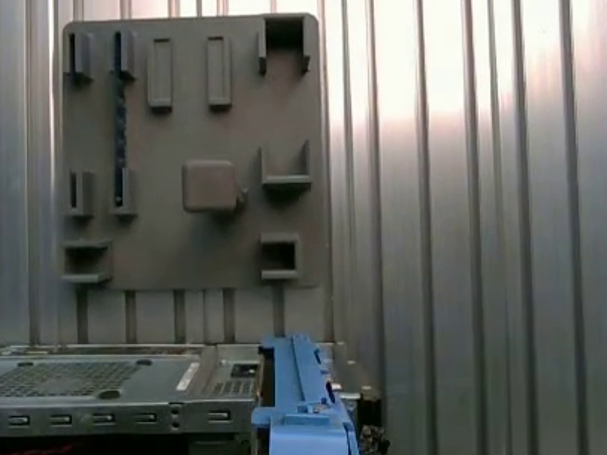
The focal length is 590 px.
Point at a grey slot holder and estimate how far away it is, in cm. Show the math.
Position in the image: (192, 115)
Opposite edges: (191, 18), (197, 288)
Size in pixels = sqrt((197 - 191)^2 + (288 - 18)^2) = 270 px
Actual size ≈ 21.4 cm
Depth = focal length * actual size / size in pixels = 590 * 21.4 / 270 = 46.8 cm
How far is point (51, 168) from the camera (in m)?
0.478
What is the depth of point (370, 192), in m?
0.473
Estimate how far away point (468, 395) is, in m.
0.466
